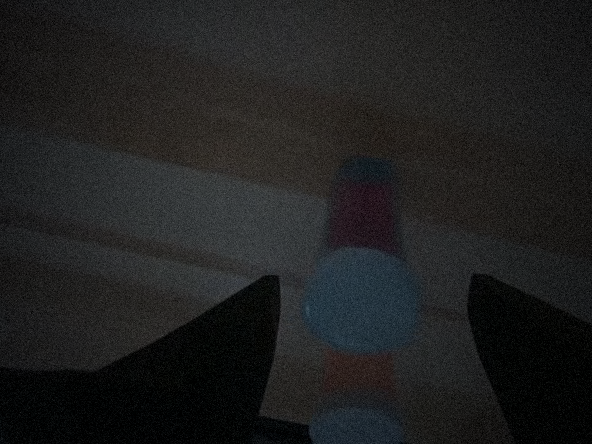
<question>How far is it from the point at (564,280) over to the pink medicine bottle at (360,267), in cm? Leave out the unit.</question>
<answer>11.1</answer>
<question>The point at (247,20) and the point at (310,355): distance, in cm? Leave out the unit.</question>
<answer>14.2</answer>
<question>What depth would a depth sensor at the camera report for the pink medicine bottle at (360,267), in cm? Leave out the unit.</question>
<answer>8.4</answer>
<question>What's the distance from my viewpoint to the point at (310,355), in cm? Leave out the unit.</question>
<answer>18.8</answer>
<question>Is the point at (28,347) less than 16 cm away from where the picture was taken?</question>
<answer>no</answer>
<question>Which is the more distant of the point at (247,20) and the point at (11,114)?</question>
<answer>point at (11,114)</answer>
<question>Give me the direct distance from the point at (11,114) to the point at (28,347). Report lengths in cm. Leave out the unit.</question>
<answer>12.8</answer>
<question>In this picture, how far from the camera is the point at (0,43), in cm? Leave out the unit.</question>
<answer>13.3</answer>
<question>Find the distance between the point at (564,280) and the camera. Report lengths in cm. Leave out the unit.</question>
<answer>14.6</answer>
